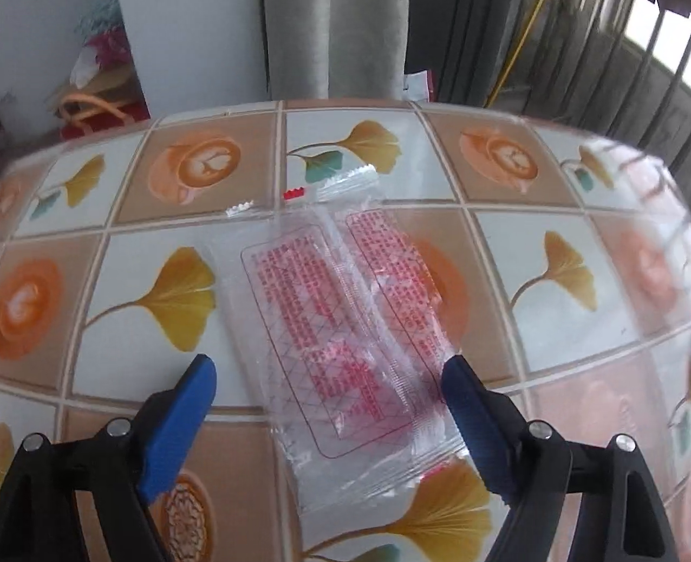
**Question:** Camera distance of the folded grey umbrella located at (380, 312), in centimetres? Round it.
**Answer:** I can't answer that: there isn't a folded grey umbrella in the photo.

